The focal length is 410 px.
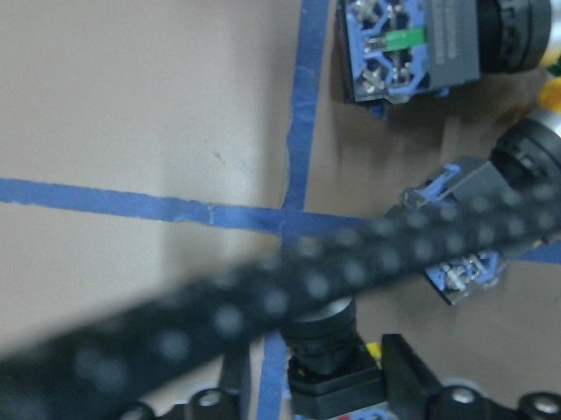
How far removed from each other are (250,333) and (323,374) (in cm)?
4.1

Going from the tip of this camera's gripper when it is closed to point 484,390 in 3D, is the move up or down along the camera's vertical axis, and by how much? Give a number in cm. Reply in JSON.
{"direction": "down", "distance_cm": 1.9}

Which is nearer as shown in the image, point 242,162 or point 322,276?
point 322,276

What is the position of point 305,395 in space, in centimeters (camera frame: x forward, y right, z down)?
(14.3, 0.8, 6.5)

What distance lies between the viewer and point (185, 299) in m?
0.117

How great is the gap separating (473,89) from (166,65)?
11.7cm

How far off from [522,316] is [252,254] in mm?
114

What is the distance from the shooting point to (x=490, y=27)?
0.121 meters

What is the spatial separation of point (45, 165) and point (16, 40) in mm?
48

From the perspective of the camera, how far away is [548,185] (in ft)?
0.418

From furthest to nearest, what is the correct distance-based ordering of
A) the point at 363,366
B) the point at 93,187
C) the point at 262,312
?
1. the point at 93,187
2. the point at 363,366
3. the point at 262,312

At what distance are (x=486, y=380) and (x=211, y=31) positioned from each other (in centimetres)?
18.0

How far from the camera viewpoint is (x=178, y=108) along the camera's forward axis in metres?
0.157

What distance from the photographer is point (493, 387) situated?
0.563 ft

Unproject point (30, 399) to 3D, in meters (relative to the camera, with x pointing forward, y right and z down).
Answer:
(0.094, -0.058, 0.044)

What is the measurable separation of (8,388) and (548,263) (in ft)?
0.607

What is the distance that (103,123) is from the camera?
0.159 m

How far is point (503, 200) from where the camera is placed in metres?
0.128

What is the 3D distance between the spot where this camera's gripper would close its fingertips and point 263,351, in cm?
2.3

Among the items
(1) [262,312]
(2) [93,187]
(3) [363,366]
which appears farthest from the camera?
(2) [93,187]

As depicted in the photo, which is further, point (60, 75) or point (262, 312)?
point (60, 75)

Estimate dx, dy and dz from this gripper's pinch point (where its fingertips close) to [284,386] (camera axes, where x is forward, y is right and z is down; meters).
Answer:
(0.013, -0.012, 0.017)

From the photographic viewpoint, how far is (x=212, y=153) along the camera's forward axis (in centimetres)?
16.0

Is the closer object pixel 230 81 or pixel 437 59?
pixel 437 59

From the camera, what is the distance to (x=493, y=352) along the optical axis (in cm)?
16.9

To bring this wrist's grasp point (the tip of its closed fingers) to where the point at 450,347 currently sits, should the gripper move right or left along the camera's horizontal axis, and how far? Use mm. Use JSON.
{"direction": "right", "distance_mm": 57}

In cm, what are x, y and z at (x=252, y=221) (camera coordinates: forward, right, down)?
(16.3, -1.2, 0.4)
